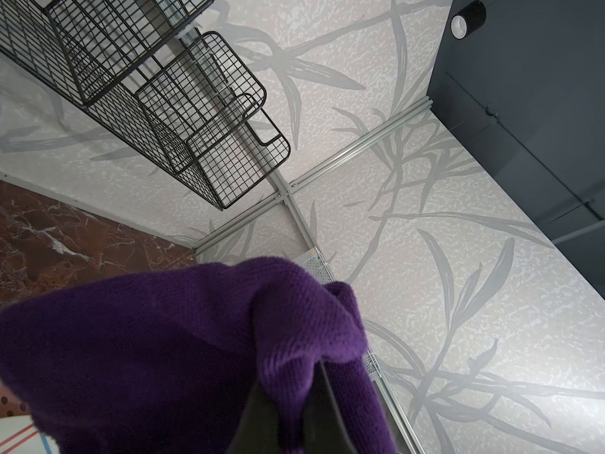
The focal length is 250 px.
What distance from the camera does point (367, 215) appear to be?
0.840m

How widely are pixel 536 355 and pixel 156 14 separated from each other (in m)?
1.015

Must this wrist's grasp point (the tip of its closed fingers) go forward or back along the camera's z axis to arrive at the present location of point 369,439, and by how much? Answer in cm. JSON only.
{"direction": "back", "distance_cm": 2.0}

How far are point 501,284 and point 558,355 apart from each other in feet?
0.593

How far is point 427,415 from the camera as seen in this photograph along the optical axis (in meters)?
0.669

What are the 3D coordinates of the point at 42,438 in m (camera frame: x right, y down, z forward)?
(-0.257, 0.196, 0.238)

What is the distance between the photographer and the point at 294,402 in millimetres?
65

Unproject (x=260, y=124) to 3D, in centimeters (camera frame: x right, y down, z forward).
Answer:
(-10.7, -23.8, 62.8)

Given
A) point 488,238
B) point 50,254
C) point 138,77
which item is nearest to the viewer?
point 138,77

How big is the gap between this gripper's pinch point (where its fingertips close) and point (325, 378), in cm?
2.4

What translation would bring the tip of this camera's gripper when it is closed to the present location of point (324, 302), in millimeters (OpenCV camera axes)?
(11, -29, -20)

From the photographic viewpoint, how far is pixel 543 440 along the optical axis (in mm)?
612

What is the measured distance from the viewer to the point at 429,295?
74.0 cm

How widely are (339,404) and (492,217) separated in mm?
867

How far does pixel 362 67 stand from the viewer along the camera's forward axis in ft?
2.103

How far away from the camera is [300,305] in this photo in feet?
0.236

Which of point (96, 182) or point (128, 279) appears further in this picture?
point (96, 182)

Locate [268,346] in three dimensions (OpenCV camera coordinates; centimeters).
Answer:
(-0.9, 3.0, 6.8)

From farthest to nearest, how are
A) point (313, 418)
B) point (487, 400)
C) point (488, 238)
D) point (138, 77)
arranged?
point (488, 238), point (487, 400), point (138, 77), point (313, 418)

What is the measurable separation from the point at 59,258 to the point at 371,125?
2.843ft

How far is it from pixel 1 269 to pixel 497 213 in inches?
42.19

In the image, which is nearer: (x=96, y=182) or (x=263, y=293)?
(x=263, y=293)

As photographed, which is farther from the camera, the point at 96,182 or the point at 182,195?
the point at 182,195

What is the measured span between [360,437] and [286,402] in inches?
1.08

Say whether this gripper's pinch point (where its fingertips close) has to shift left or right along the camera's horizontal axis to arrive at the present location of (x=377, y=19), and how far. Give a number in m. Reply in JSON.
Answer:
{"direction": "right", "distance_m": 0.163}

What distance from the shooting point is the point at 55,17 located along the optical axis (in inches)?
10.98

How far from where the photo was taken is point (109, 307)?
79mm
